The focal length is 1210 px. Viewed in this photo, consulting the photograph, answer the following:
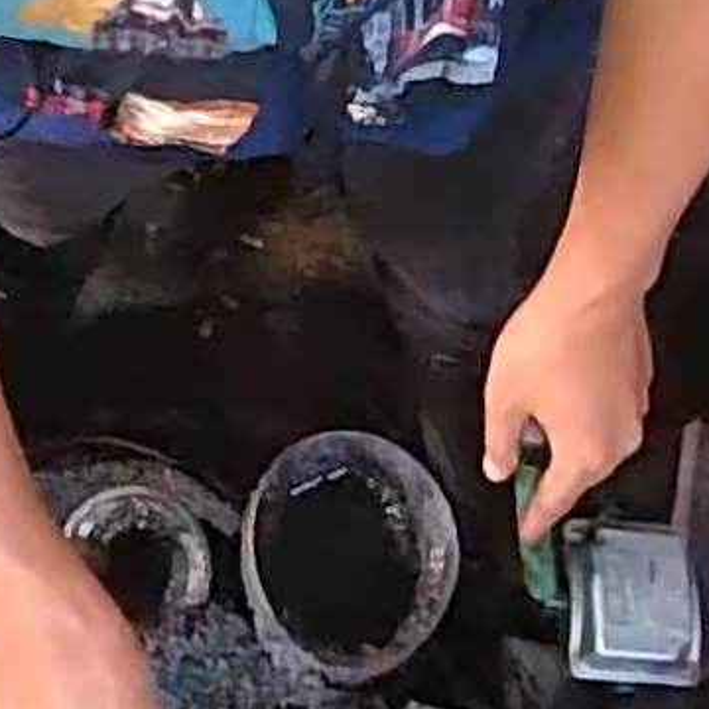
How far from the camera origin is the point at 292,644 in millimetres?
642

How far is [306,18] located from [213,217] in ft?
3.386

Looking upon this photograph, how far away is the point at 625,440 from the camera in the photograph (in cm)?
59.2

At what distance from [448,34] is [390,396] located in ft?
2.860

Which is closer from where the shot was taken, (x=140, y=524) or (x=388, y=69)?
(x=388, y=69)

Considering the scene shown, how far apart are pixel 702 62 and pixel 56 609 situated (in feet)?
0.998

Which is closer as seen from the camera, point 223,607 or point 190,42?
point 190,42

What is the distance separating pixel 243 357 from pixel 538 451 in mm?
807

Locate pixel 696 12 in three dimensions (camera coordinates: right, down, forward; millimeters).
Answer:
(123, -124, 438)

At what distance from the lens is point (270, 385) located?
1.405m

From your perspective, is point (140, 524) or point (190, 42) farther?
point (140, 524)

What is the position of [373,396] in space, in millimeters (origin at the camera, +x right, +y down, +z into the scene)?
(20, 46, 1388)

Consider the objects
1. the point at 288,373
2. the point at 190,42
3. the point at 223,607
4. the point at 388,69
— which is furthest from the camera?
the point at 288,373

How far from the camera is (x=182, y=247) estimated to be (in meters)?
1.416

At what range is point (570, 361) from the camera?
57.1 centimetres

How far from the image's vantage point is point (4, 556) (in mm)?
406

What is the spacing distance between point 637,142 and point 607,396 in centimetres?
13.6

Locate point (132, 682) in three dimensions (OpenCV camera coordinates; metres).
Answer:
(-0.081, 0.118, 0.454)

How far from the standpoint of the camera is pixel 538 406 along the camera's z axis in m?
0.593

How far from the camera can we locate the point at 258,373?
140.8 cm

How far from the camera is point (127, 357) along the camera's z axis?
139.2 centimetres

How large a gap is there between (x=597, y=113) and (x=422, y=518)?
0.275 metres

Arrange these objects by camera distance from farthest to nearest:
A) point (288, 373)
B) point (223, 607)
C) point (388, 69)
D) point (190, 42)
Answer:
point (288, 373) → point (223, 607) → point (388, 69) → point (190, 42)
